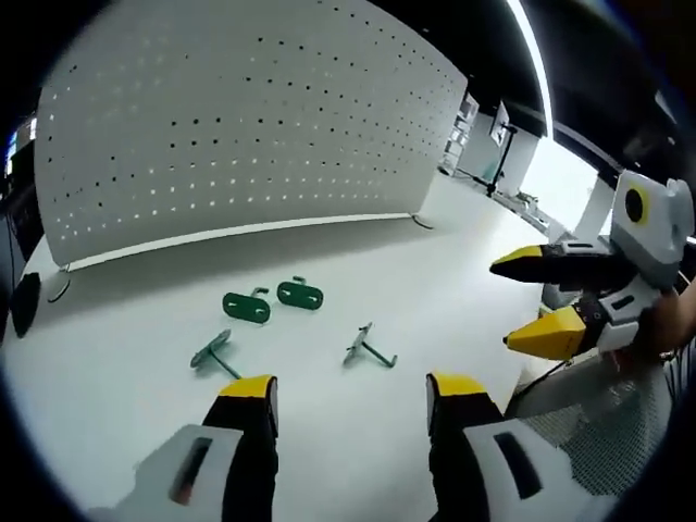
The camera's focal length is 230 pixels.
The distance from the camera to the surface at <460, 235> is 52.2 cm.
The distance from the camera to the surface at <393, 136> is 33.9 cm.
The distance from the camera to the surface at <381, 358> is 18.8 cm.
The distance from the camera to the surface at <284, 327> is 19.5 cm.
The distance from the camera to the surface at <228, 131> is 19.8 cm.
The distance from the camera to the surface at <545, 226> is 212.2 cm.
